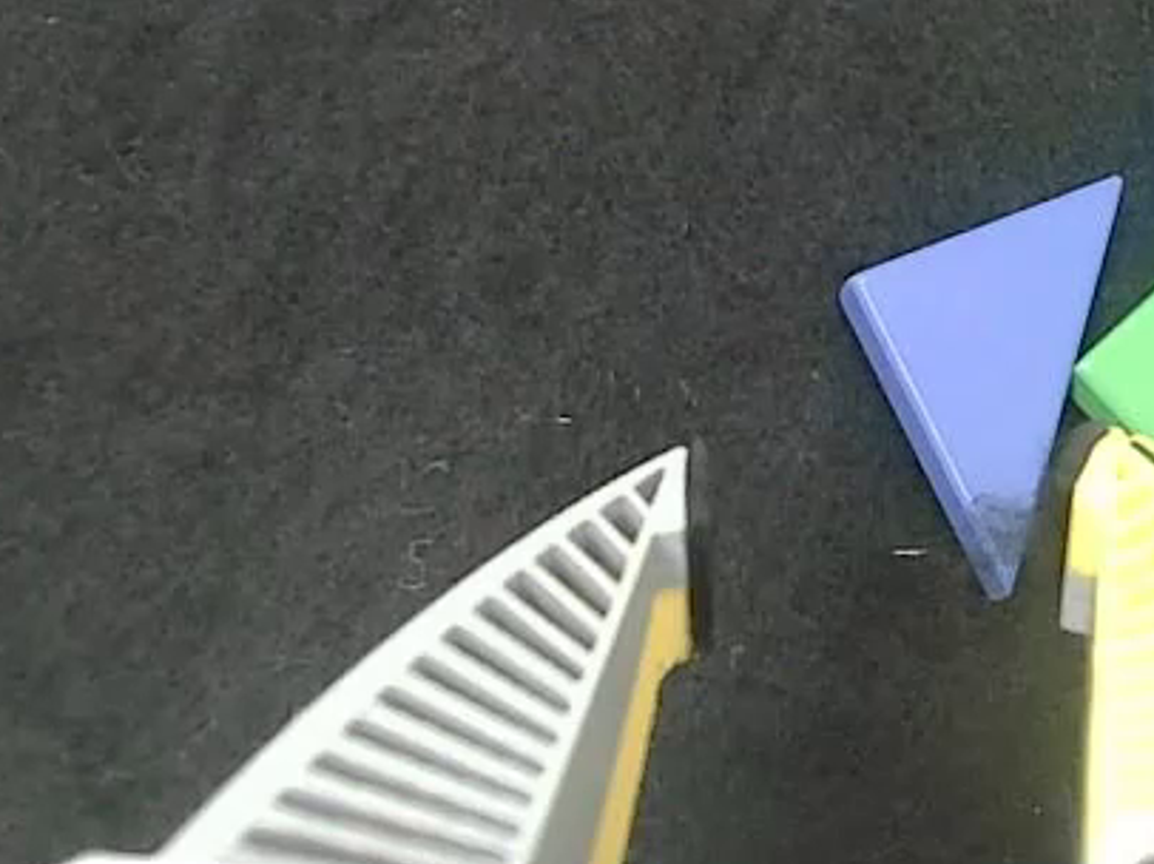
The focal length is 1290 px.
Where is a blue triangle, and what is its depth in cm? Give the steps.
Position in the image: (964, 322)
Edge pixels: (856, 333), (1068, 391)
Size in the image = √((1068 - 856)² + (391 - 333)²) = 220 px
Real size ≈ 3.0 cm
Depth = focal length · real size / size in the image = 1290 · 3.0 / 220 = 17.6 cm
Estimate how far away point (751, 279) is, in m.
0.187
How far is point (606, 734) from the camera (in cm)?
9.9
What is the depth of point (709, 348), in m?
0.182
